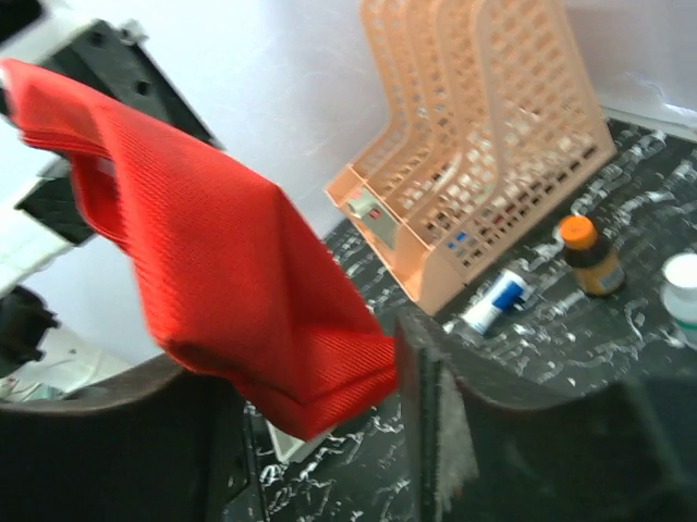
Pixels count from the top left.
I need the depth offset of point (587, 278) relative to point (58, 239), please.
about 7cm

